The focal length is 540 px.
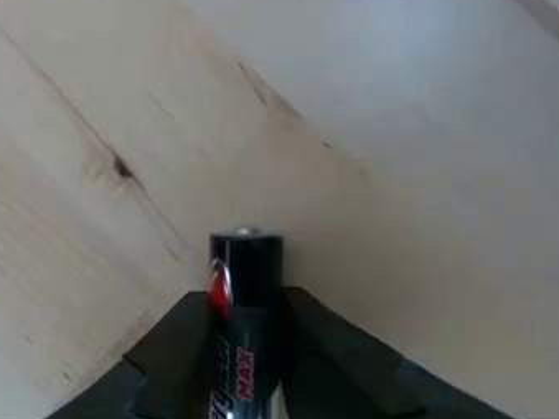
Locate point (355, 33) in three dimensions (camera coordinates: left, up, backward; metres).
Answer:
(-0.011, 0.025, -0.081)

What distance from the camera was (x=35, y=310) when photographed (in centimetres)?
8.4

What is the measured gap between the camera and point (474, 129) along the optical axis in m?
0.082

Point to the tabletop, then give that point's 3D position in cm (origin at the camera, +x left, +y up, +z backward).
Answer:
(452, 141), at (-2.4, 1.0, -8.2)

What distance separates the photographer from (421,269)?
8.3 cm

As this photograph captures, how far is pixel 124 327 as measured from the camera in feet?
0.279

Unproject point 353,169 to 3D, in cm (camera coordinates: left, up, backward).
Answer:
(-1.1, 0.6, -8.2)

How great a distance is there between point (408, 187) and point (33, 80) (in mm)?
60

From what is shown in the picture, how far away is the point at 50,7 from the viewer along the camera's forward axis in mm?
80

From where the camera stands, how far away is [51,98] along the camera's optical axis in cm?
8.1

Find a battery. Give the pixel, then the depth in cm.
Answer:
(246, 357), 8.2 cm

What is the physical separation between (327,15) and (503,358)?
0.185 ft

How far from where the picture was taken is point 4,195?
82 mm

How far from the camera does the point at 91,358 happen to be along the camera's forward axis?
85 millimetres

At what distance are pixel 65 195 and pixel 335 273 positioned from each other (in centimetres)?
4.5
